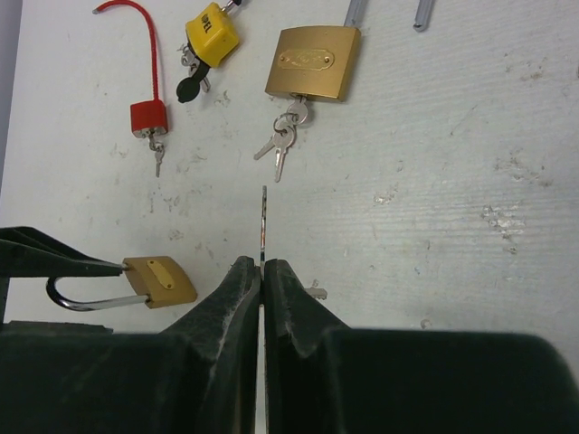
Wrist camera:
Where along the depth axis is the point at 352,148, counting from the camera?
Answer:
0.275 m.
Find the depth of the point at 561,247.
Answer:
0.203 m.
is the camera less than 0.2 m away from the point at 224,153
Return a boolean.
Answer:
False
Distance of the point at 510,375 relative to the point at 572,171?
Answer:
0.215 m.
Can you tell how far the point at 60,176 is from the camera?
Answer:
0.518 m.
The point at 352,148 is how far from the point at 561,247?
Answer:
0.133 m.
